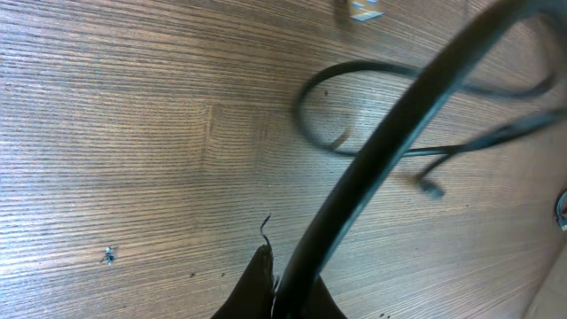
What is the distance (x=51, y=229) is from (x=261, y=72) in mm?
140

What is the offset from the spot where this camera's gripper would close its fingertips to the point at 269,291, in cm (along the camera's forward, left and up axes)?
(-2.4, 0.3, 0.1)

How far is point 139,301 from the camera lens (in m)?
0.185

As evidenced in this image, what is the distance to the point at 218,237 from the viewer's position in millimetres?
198

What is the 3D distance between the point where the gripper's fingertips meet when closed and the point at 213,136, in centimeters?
9.8

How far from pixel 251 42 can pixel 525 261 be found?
2.453 feet

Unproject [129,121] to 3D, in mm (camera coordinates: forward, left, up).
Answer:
(146, 79, 20)

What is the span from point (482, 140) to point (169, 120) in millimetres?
340

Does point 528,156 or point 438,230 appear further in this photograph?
point 528,156

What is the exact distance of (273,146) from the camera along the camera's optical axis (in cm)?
19.4

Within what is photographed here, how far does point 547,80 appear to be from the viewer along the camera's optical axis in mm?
356

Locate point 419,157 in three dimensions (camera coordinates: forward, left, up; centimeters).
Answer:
(28.0, -13.3, 0.3)

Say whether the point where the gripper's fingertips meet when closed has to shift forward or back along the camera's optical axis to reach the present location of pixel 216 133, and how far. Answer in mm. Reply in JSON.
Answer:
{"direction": "forward", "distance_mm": 76}

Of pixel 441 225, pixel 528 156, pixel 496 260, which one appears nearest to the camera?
pixel 441 225

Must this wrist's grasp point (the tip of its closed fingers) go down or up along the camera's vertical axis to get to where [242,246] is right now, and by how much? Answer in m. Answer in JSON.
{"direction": "down", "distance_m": 0.030}

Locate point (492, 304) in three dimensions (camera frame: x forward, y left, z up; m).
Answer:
(0.595, -0.436, -0.302)

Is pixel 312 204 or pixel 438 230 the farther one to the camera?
pixel 438 230

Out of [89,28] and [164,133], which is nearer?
[89,28]

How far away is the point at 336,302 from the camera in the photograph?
0.300 metres

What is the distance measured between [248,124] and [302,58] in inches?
2.13

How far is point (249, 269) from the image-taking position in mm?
75

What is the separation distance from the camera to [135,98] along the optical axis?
5.65 inches

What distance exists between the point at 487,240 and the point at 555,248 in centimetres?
40.8

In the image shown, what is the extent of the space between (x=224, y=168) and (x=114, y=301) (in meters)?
0.107

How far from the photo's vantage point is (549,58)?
13.35 inches

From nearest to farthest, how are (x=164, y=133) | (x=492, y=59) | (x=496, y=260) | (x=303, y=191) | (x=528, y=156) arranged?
1. (x=164, y=133)
2. (x=303, y=191)
3. (x=492, y=59)
4. (x=528, y=156)
5. (x=496, y=260)

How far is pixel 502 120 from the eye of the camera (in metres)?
0.337
